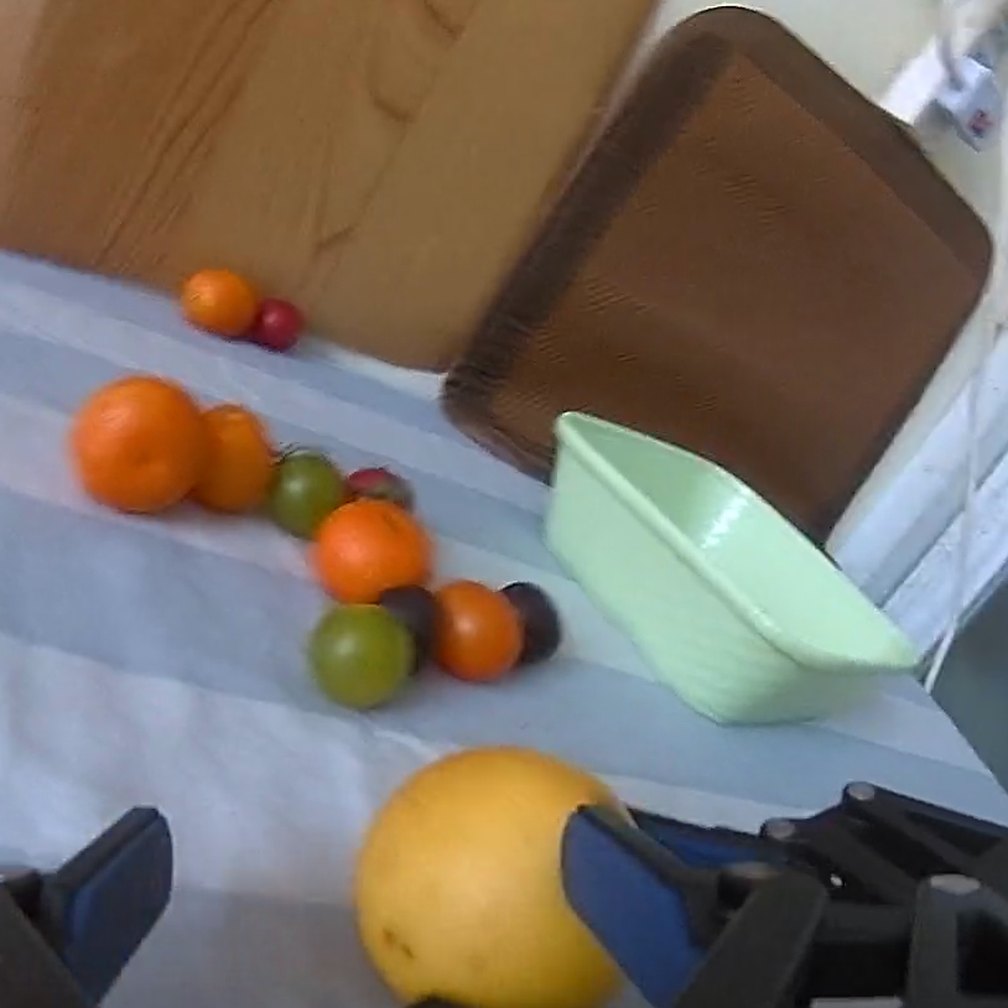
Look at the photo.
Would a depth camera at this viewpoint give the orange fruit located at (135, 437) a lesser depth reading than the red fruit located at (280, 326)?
Yes
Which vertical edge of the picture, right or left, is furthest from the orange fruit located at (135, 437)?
Right
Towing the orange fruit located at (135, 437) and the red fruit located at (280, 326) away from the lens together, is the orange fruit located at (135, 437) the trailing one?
Yes
